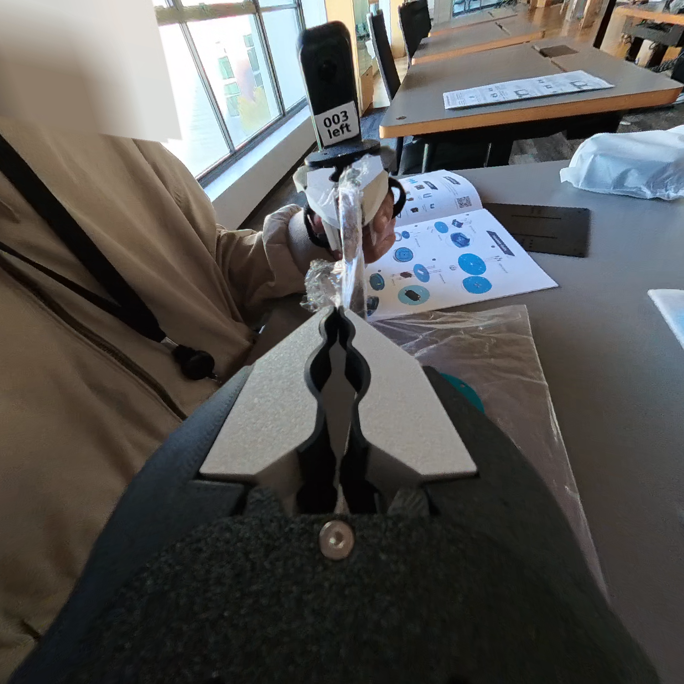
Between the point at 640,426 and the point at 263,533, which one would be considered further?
the point at 640,426

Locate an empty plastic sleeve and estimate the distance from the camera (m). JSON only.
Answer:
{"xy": [481, 355], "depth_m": 0.297}

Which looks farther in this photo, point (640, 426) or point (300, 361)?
point (640, 426)

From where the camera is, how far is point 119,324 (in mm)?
241

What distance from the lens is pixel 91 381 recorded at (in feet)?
0.692

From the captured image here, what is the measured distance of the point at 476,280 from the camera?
1.225 feet

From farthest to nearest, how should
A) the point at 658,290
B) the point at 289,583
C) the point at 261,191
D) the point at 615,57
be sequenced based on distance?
the point at 261,191 > the point at 615,57 > the point at 658,290 > the point at 289,583

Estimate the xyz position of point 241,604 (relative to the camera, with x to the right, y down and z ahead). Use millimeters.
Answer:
(-15, 39, 43)

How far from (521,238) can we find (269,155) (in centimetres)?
287.9

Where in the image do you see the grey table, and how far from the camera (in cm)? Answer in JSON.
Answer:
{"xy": [610, 333], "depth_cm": 28.8}

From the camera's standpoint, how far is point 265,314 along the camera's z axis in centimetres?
42.0

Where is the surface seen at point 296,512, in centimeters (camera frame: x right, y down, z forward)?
(-3.6, 13.5, 22.8)

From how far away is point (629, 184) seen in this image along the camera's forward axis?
1.385ft

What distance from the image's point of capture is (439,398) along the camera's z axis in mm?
83

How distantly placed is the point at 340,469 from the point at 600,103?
1.126 m

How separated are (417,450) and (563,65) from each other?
5.326 feet

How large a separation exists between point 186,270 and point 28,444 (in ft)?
0.697

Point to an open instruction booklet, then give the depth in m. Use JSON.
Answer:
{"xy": [481, 255], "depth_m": 0.403}

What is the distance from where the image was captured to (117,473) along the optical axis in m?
0.218

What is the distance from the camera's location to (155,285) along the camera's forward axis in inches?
10.43
